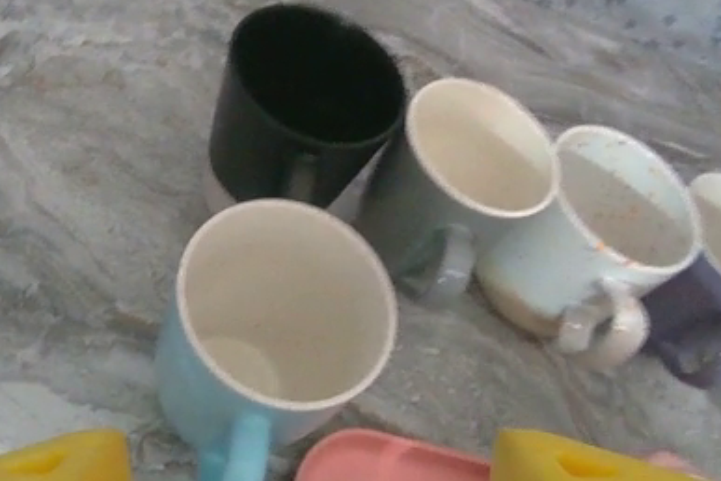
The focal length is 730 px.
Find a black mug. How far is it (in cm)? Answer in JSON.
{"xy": [302, 101], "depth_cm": 37.3}
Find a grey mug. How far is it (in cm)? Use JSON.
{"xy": [466, 166], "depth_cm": 37.8}
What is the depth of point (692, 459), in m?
0.408
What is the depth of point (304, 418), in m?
0.249
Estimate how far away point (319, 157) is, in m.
0.317
